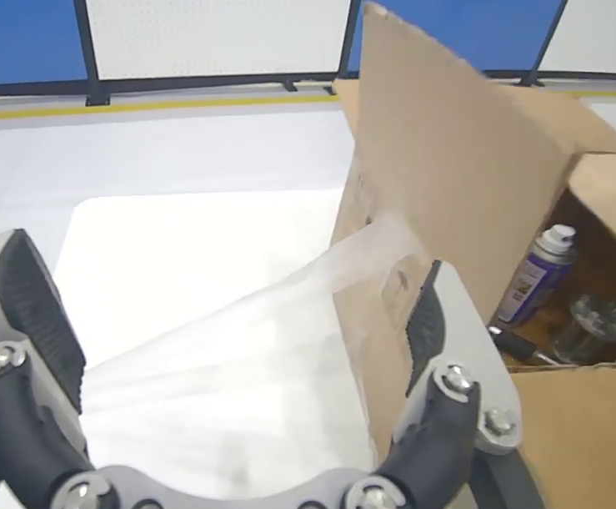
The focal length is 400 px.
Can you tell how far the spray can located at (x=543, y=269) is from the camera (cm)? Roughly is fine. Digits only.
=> 39
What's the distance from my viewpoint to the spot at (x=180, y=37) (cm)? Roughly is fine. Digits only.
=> 199
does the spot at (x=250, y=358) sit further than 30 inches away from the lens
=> No
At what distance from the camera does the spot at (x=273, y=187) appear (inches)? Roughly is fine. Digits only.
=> 64
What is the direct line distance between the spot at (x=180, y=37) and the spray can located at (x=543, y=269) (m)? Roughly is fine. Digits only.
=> 2.16
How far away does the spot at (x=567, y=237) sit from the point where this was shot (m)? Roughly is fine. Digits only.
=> 0.38
